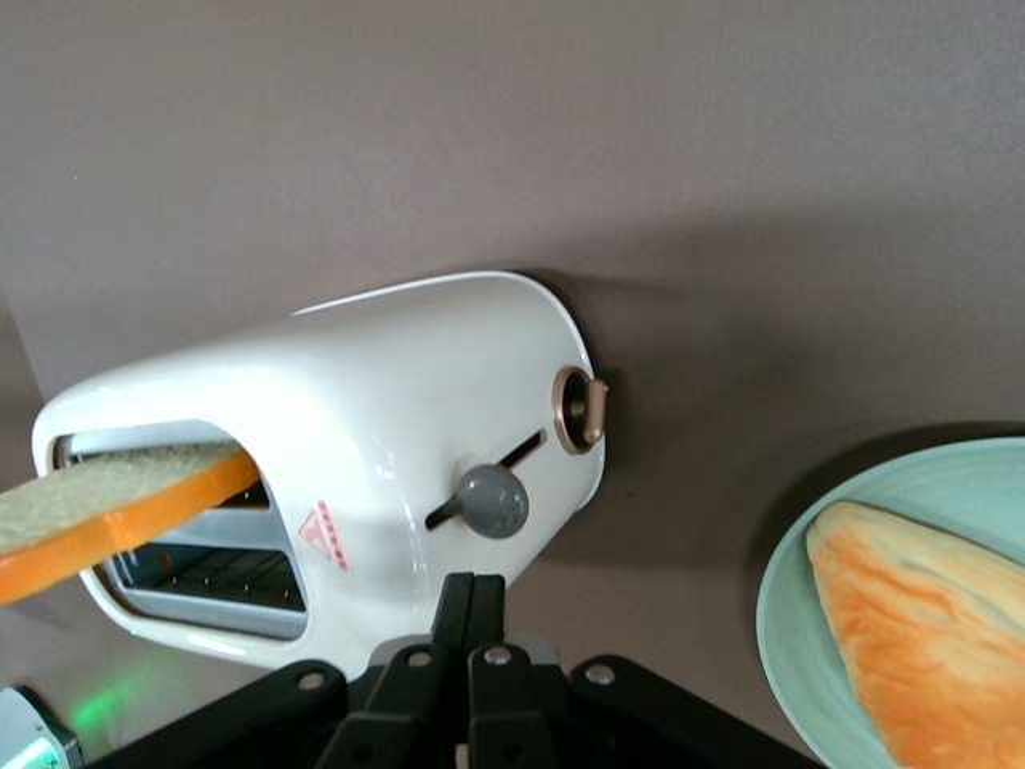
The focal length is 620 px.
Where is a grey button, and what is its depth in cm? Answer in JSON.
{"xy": [492, 500], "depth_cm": 18.7}
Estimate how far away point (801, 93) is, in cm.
23.8
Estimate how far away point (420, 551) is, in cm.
18.8
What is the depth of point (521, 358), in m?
0.251
